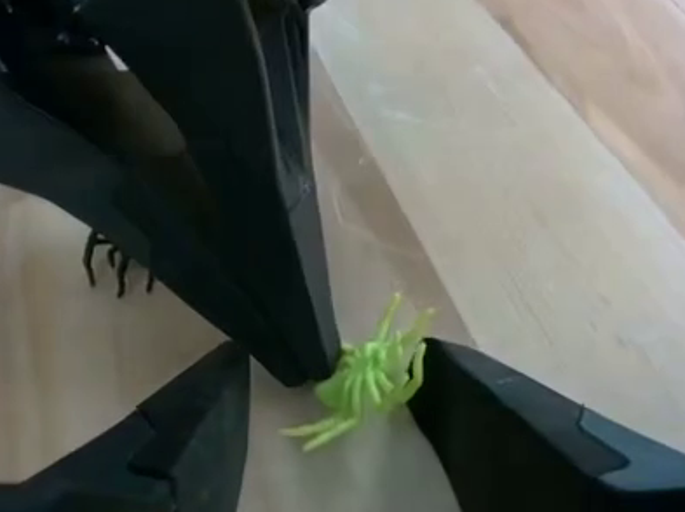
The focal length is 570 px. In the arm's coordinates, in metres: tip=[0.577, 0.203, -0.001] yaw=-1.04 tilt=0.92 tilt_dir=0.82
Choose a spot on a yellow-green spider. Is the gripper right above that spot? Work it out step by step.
Yellow-green spider: at (366, 380)
Where the gripper would land: (353, 369)
Error right in the picture ≈ 0.005 m
Error up in the picture ≈ -0.005 m
Picture right, in the arm's axes = (cos(yaw), sin(yaw)) = (cos(-1.04), sin(-1.04)) = (0.506, -0.862)
Picture up, in the arm's axes = (-sin(yaw), cos(yaw)) = (0.862, 0.506)
Move = error right · picture right + error up · picture up = 0.005 · (0.506, -0.862) + (-0.005) · (0.862, 0.506) = (-0.002, -0.007) m
Target = tip + move = (0.577, 0.203) + (-0.002, -0.007) = (0.575, 0.196) m
Distance to move = √((-0.002)² + (-0.007)²) = 0.007 m
Lined up (within 0.02 m)? 0.007 < 0.02, so yes
